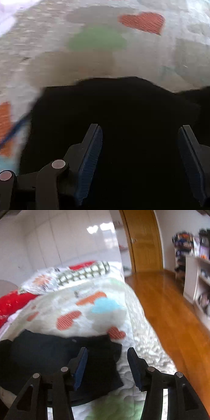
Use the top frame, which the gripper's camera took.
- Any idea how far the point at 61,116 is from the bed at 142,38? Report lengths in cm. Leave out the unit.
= 20.6
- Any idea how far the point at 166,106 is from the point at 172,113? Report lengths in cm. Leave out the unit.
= 0.9
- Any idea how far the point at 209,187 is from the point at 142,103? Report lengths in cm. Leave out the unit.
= 11.0
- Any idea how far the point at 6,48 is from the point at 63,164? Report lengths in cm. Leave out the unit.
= 28.8
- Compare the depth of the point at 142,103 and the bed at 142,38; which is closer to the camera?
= point at 142,103
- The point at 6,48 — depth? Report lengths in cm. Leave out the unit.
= 28.9
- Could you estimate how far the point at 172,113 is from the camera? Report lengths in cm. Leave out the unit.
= 16.1
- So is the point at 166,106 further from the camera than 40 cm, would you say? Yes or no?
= No
